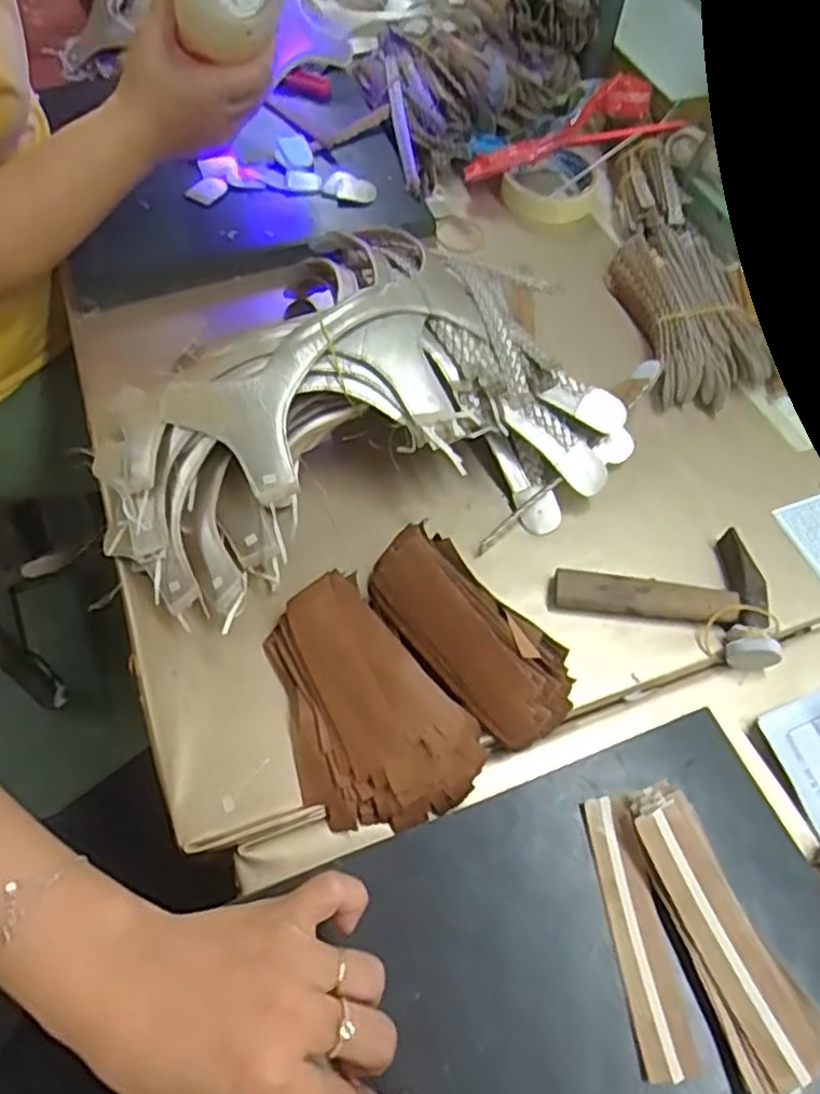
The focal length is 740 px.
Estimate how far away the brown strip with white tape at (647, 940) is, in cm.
36.2
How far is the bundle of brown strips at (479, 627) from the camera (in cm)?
43.1
